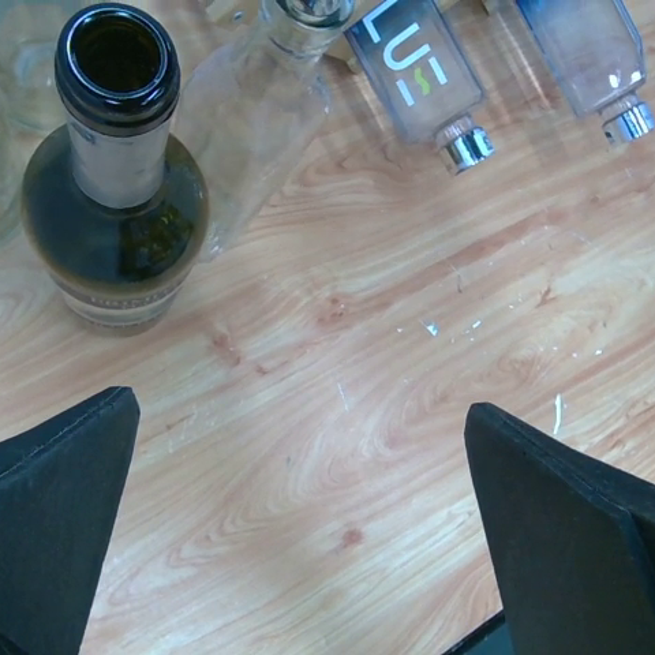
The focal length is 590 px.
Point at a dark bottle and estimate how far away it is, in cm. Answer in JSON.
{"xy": [111, 187], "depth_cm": 17.9}
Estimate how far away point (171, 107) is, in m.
0.14
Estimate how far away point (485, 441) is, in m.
0.13
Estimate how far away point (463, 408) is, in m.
0.48
